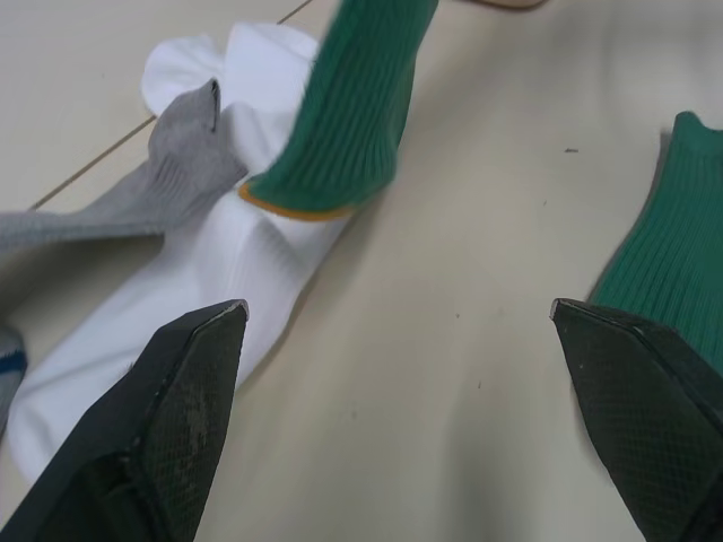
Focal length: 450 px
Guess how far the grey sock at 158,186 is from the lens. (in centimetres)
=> The camera is 18.8 cm from the grey sock at 158,186.
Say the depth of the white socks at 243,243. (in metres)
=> About 0.174 m from the camera.
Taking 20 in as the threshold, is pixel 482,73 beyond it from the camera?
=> no
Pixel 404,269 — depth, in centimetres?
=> Pixel 404,269 sits about 19.3 cm away.
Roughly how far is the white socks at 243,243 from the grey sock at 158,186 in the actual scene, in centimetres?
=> My estimate is 4.9 cm.
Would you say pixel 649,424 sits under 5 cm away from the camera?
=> no
